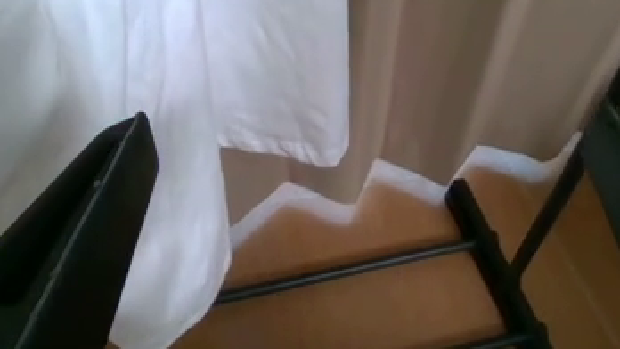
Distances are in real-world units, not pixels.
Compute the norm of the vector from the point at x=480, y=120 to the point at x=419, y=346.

13.8 inches

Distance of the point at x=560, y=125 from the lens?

37.6 inches

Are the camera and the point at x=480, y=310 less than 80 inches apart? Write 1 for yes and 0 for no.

1

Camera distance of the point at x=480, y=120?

35.0 inches

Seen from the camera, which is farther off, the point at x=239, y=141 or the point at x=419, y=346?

the point at x=419, y=346

